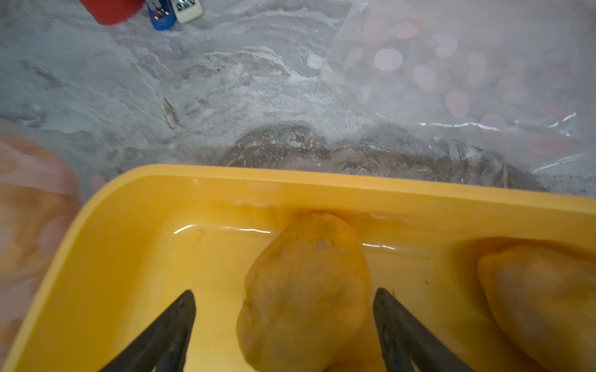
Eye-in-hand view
What's the depth to the spot at pixel x=342, y=289?
a: 0.06 metres b: 0.11 metres c: 0.03 metres
b
Tell me how far into the scene the spot at pixel x=381, y=302 sits, measured from the camera.
a: 0.78 metres b: 0.18 metres c: 0.09 metres d: 0.38 metres
c
Please report the distance between the lens and the spot at pixel x=200, y=250.
a: 0.19 metres b: 0.12 metres
a
